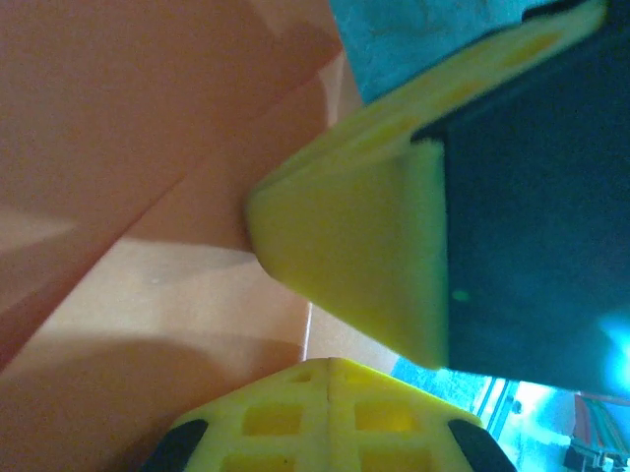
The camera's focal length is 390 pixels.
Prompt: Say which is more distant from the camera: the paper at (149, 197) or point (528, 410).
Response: point (528, 410)

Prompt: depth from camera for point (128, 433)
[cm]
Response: 6.3 centimeters

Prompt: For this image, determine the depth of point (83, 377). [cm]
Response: 5.7 centimeters

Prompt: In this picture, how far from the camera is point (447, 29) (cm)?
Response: 12.8 centimeters

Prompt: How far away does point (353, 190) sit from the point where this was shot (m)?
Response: 0.053 meters

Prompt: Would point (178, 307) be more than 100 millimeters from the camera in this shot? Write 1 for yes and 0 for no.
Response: 0

